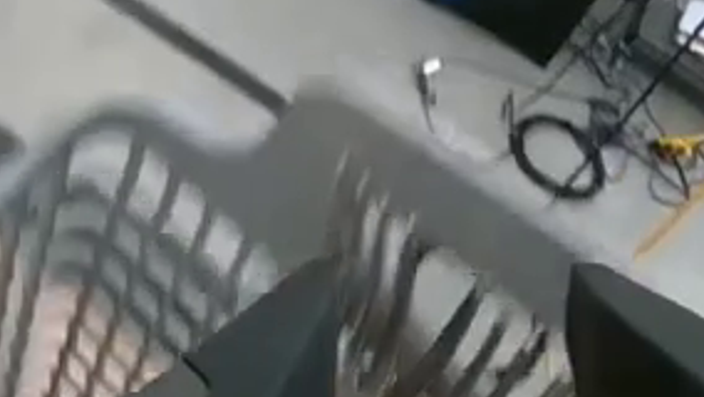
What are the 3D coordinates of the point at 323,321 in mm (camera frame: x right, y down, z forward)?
(-3, 13, 87)

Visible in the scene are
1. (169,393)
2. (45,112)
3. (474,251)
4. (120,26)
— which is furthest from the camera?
(120,26)

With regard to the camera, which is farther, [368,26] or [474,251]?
[368,26]

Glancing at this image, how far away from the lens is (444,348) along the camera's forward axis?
0.16 metres

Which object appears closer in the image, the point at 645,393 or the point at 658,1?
the point at 645,393

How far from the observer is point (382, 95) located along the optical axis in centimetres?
199.1

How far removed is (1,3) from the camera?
5.372 feet

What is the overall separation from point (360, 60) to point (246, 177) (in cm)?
190.6

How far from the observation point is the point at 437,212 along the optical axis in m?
0.15

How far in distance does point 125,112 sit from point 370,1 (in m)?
2.15

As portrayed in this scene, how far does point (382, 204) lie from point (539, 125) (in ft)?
6.96

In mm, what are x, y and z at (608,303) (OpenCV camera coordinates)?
(29, 12, 89)

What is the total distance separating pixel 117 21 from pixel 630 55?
1706 millimetres

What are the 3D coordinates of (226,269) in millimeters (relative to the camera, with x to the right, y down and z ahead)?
(-29, 16, 190)

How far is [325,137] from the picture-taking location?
0.524 feet

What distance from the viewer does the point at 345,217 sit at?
16.4 centimetres

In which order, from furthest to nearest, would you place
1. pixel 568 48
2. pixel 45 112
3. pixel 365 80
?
pixel 568 48
pixel 365 80
pixel 45 112

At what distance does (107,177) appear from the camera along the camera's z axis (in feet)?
0.60

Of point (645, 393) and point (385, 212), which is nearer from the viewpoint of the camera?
point (645, 393)

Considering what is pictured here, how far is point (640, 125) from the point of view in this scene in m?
2.46

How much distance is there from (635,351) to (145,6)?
1.87 meters

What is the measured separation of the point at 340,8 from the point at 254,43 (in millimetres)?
358

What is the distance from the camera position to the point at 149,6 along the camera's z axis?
1.83m
